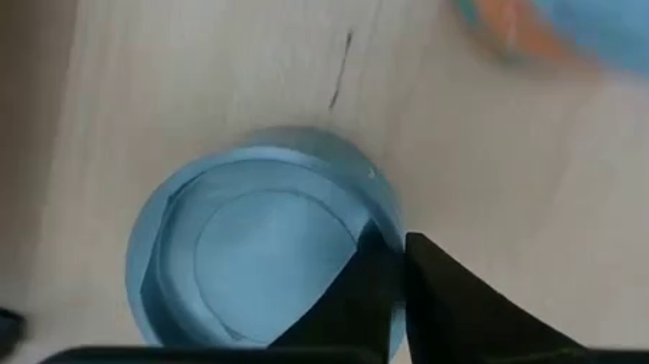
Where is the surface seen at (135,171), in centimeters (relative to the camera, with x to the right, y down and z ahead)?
(-5.4, -0.3, 13.8)

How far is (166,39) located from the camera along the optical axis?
0.128 meters

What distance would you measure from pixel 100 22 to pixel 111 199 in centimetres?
5.0

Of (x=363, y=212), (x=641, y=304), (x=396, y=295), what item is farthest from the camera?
(x=641, y=304)

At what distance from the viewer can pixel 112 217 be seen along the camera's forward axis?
14.2 cm

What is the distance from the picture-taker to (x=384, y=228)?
0.344 ft

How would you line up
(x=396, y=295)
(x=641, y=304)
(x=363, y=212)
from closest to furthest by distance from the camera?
(x=396, y=295) < (x=363, y=212) < (x=641, y=304)

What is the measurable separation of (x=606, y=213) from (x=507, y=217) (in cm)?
2.8

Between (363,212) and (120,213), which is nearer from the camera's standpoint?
(363,212)

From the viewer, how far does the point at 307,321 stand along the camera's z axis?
2.60 inches

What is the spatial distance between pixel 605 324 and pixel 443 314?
0.310 feet

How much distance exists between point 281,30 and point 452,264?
0.249 feet

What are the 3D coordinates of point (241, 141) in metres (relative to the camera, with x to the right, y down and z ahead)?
(-0.023, -0.011, 0.132)

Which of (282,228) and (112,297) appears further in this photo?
(112,297)

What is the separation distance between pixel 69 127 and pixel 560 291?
15.0 centimetres

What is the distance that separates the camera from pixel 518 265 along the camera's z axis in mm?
132

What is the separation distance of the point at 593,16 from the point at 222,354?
0.228ft

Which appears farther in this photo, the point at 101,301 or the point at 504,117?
the point at 101,301

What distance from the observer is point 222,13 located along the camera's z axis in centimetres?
12.5

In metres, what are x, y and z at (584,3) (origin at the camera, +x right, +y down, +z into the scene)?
(0.040, -0.027, 0.068)

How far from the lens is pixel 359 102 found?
0.416ft

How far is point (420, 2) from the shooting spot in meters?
0.119

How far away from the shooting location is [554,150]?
124mm
